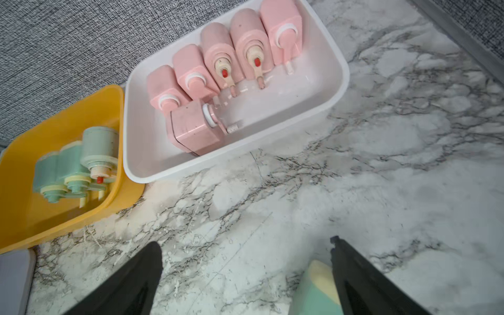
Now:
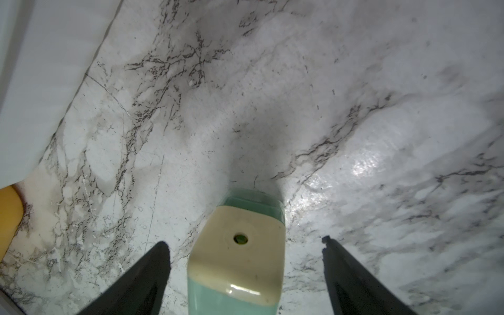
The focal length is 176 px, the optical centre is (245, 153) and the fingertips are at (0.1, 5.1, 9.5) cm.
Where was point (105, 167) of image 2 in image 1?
[223, 201]
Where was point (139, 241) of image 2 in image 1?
[211, 269]
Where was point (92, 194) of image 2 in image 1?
[199, 213]
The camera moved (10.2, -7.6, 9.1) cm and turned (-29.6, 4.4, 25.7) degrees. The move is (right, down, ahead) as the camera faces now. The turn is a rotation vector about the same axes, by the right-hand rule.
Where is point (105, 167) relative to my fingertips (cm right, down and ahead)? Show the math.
Match in image 1: (223, 201)
Lens distortion: small
With the camera's turn undone = (223, 201) rotated by (29.6, -4.4, -25.7) degrees = (212, 119)
Disparity in x = 212 - 105 = 107 px
Pixels from centre = 212 - 245 = -33 px
Depth = (focal length * move right - pixels from centre * move ahead) / disparity = (176 * 10.2 - (-33) * 9.1) / 107 = (1795.2 - (-300.3)) / 107 = 2095.5 / 107 = 19.6 cm
Right of the camera = (x - centre x) * depth / focal length = (105 - 245) * 19.6 / 176 = -15.6 cm
Down from the camera = (y - centre y) * depth / focal length = (167 - 153) * 19.6 / 176 = 1.6 cm
From the fingertips = (right, down, depth) - fingertips = (-15.6, 1.6, 19.6) - (0.1, 5.1, 9.5) = (-15.7, -3.5, 10.1) cm
Is that point where the fingertips would close? no
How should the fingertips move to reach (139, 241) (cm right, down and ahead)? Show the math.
Match in image 1: (211, 269)
Lens distortion: small
With the camera's turn undone = (211, 269) rotated by (29.6, -4.4, -25.7) degrees = (231, 173)
Disparity in x = 231 - 139 = 92 px
Pixels from centre = 231 - 245 = -14 px
Depth = (focal length * move right - pixels from centre * move ahead) / disparity = (176 * 10.2 - (-14) * 9.1) / 92 = (1795.2 - (-127.4)) / 92 = 1922.6 / 92 = 20.9 cm
Right of the camera: about -12.5 cm
Down from the camera: about 9.9 cm
From the fingertips = (right, down, depth) - fingertips = (-12.5, 9.9, 20.9) - (0.1, 5.1, 9.5) = (-12.6, 4.8, 11.4) cm
Is that point where the fingertips would close? no
